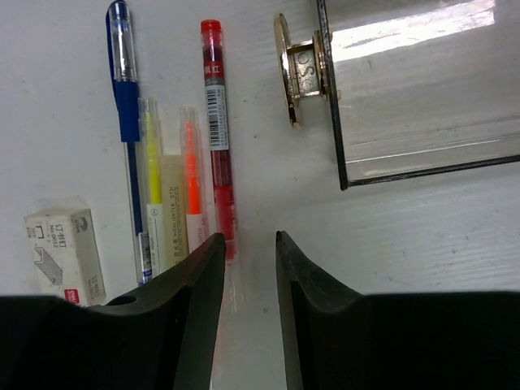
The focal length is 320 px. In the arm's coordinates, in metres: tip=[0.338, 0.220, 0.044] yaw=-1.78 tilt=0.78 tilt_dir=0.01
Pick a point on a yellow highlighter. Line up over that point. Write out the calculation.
Yellow highlighter: pixel (147, 105)
Where the gripper would land: (256, 232)
Offset right in the picture ≈ -0.054 m
Offset up in the picture ≈ 0.064 m
Picture right, in the arm's axes = (cos(yaw), sin(yaw)) = (cos(-1.78), sin(-1.78)) = (-0.208, -0.978)
Picture up, in the arm's axes = (-sin(yaw), cos(yaw)) = (0.978, -0.208)
Move = offset right × picture right + offset up × picture up = -0.054 × (-0.208, -0.978) + 0.064 × (0.978, -0.208) = (0.074, 0.040) m
Goal = tip + move = (0.338, 0.220) + (0.074, 0.040) = (0.412, 0.260) m
Length of the move = √(0.074² + 0.040²) = 0.084 m
Lined up to begin with (within 0.02 m)? 0.084 ≥ 0.02, so no
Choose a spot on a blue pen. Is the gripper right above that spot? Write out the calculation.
Blue pen: pixel (122, 57)
Where the gripper would land: (256, 232)
Offset right in the picture ≈ -0.062 m
Offset up in the picture ≈ 0.086 m
Picture right, in the arm's axes = (cos(yaw), sin(yaw)) = (cos(-1.78), sin(-1.78)) = (-0.208, -0.978)
Picture up, in the arm's axes = (-sin(yaw), cos(yaw)) = (0.978, -0.208)
Move = offset right × picture right + offset up × picture up = -0.062 × (-0.208, -0.978) + 0.086 × (0.978, -0.208) = (0.097, 0.043) m
Goal = tip + move = (0.338, 0.220) + (0.097, 0.043) = (0.435, 0.263) m
Length of the move = √(0.097² + 0.043²) = 0.106 m
Lined up (within 0.02 m)? 0.106 ≥ 0.02, so no
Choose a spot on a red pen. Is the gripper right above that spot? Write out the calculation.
Red pen: pixel (210, 28)
Where the gripper would land: (256, 232)
Offset right in the picture ≈ -0.018 m
Offset up in the picture ≈ 0.096 m
Picture right, in the arm's axes = (cos(yaw), sin(yaw)) = (cos(-1.78), sin(-1.78)) = (-0.208, -0.978)
Picture up, in the arm's axes = (-sin(yaw), cos(yaw)) = (0.978, -0.208)
Move = offset right × picture right + offset up × picture up = -0.018 × (-0.208, -0.978) + 0.096 × (0.978, -0.208) = (0.098, -0.002) m
Goal = tip + move = (0.338, 0.220) + (0.098, -0.002) = (0.436, 0.218) m
Length of the move = √(0.098² + (-0.002)²) = 0.098 m
Lined up (within 0.02 m)? 0.098 ≥ 0.02, so no
